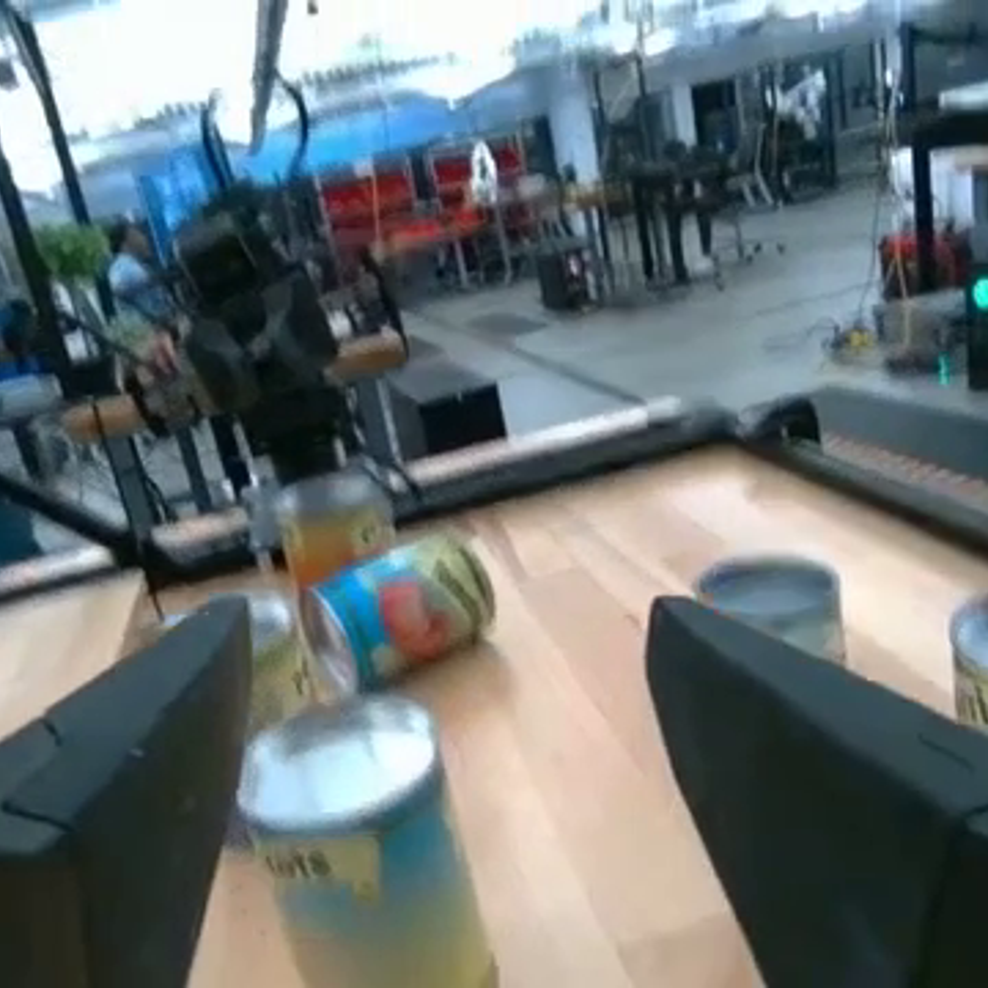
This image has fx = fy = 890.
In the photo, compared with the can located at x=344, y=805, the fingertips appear higher.
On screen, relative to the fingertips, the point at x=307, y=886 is lower.
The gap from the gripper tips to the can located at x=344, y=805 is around 16.6 cm.
